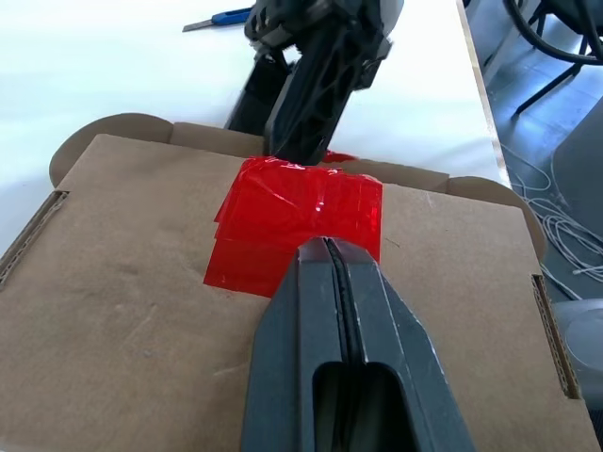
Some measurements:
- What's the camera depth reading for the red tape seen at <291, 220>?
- Around 0.113 m
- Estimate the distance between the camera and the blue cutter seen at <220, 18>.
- Around 0.326 m
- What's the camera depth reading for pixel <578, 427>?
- Around 0.089 m
